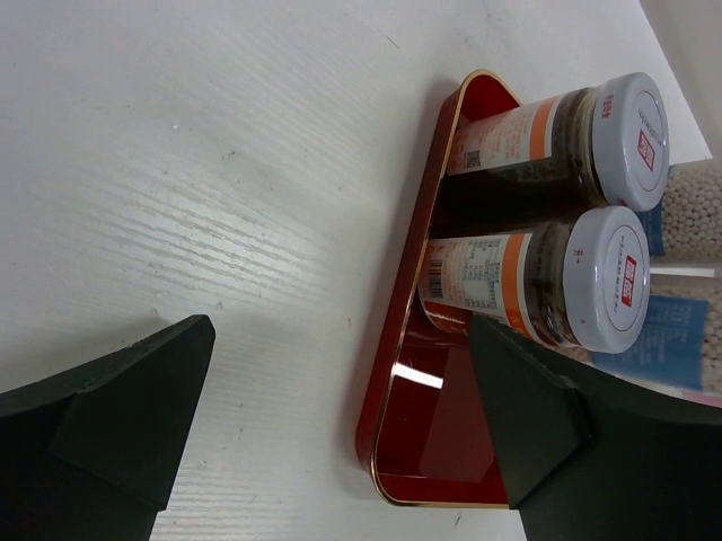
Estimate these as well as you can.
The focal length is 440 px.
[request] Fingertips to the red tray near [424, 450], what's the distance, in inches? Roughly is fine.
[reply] Around 5 in, I'd say.
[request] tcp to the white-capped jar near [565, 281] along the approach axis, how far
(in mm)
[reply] The white-capped jar near [565, 281] is 27 mm ahead.
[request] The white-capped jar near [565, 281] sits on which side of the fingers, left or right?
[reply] Pretty sure it's right.
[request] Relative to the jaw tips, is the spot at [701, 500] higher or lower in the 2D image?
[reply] The spot at [701, 500] is lower in the 2D image.
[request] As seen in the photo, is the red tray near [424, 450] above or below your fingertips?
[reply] The red tray near [424, 450] appears below the fingertips in the photo.
